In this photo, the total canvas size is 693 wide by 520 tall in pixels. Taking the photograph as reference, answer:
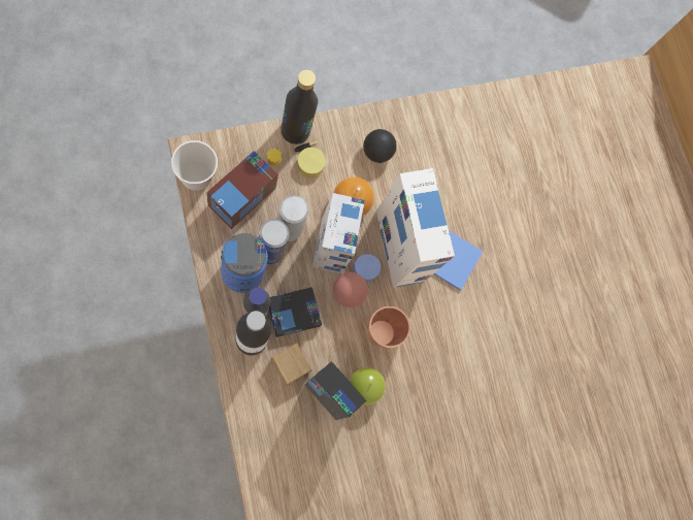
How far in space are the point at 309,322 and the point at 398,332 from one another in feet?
0.555

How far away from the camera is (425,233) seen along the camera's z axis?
131.4cm

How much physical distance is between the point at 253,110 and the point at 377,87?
0.379m

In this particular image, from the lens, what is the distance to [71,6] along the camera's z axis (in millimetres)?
2204

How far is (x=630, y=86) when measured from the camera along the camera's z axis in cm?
169.8

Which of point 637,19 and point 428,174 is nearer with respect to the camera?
point 428,174

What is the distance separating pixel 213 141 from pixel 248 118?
27.56 inches

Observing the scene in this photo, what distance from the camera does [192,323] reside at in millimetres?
2045

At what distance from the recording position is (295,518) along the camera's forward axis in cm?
138.4

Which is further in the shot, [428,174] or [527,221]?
[527,221]

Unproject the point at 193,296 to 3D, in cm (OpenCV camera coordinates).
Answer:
(-41.3, 9.9, 206.2)

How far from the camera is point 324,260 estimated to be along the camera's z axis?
142.8cm

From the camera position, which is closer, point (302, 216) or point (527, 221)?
point (302, 216)

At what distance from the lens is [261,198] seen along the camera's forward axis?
148.8cm

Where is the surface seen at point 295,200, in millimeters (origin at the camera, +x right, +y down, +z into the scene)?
(-92, -107, 1383)

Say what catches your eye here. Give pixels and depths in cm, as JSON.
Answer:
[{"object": "can", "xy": [293, 215], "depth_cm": 137.6}, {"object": "jar", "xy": [243, 262], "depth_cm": 132.6}, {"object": "box", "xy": [335, 392], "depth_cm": 128.0}, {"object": "cup", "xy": [194, 164], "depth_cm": 150.5}]

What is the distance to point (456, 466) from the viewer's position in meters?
1.449

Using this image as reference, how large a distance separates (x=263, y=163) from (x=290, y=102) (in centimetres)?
12.5
